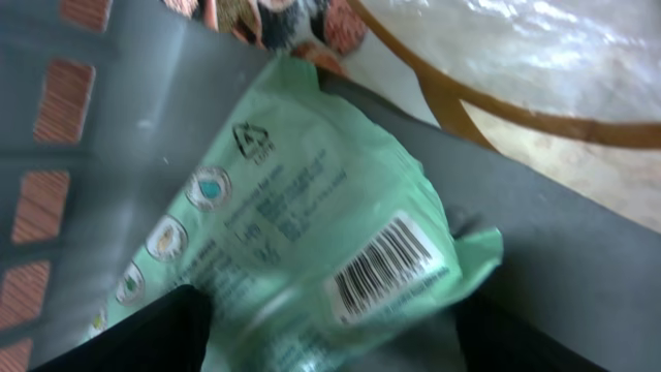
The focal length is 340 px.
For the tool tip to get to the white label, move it 16 millimeters right, 25 millimeters up and 10 millimeters back.
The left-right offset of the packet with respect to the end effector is 6 millimeters left.
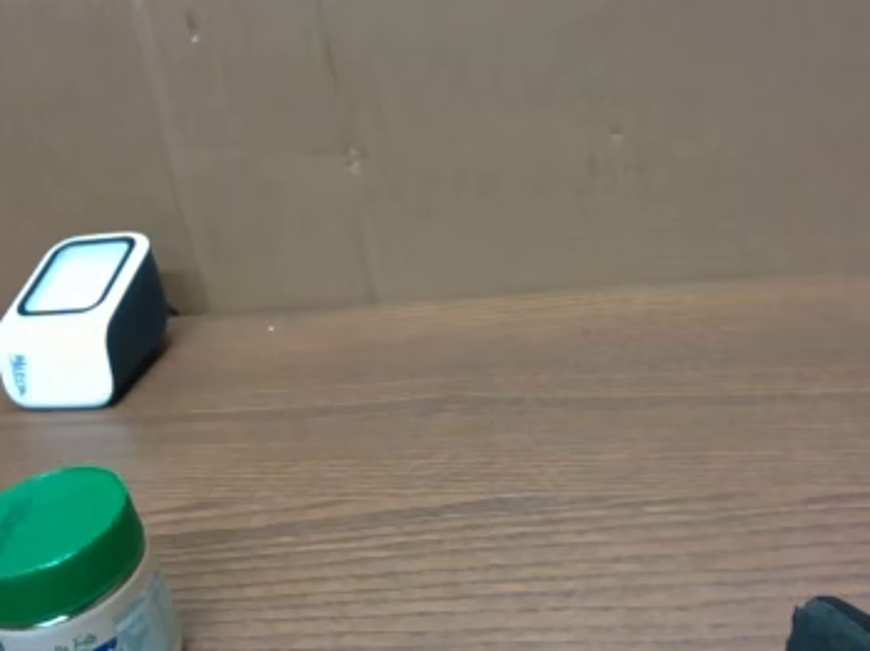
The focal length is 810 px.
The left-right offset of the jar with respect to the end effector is 122 millimeters left.
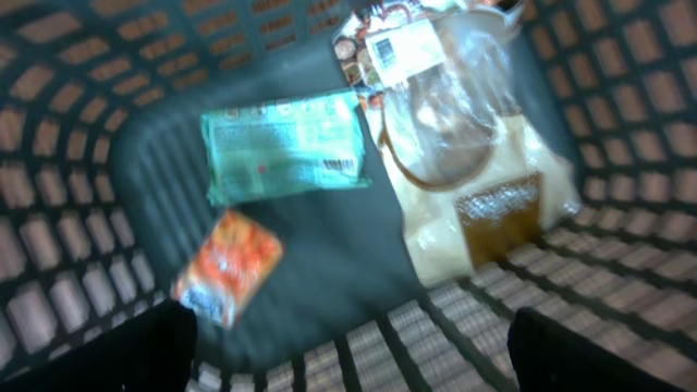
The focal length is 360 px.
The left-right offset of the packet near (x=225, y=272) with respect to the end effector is 90 millimeters left.
